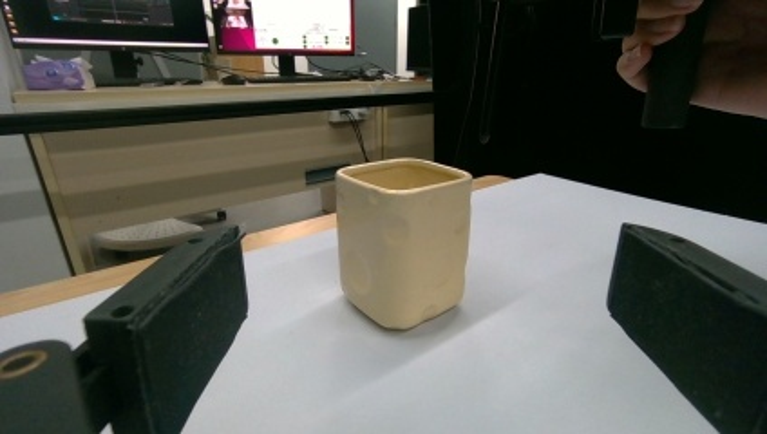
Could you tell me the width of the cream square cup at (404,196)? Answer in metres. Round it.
0.10 metres

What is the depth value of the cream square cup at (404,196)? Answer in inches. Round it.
10 inches

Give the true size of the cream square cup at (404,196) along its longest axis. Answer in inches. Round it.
5 inches

